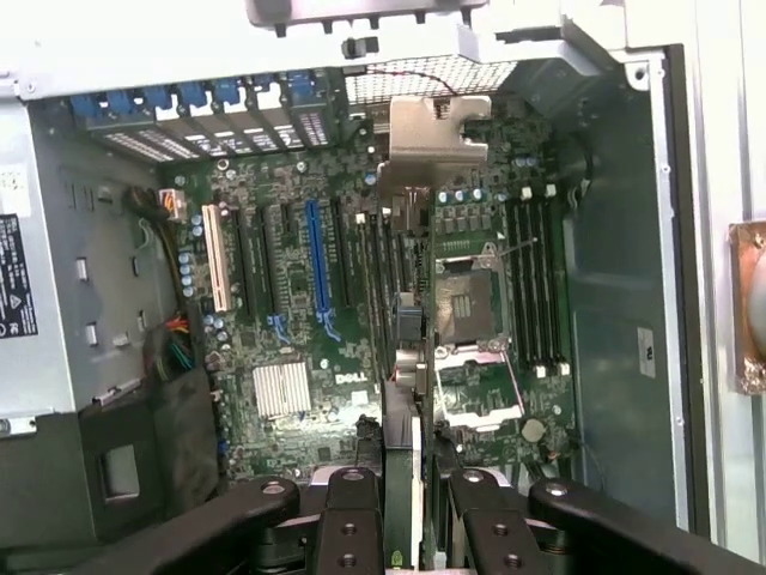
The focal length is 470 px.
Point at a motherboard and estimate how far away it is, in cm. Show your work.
Pixel: (296, 270)
Endpoints: (204, 341), (564, 273)
Span in the image = √((564 - 204)² + (341 - 273)²) = 366 px
Actual span ≈ 30.8 cm
Distance from the camera = focal length · actual span / span in the image = 470 · 30.8 / 366 = 39.6 cm
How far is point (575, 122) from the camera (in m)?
0.344
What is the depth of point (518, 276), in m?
0.396
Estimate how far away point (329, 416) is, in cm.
40.1
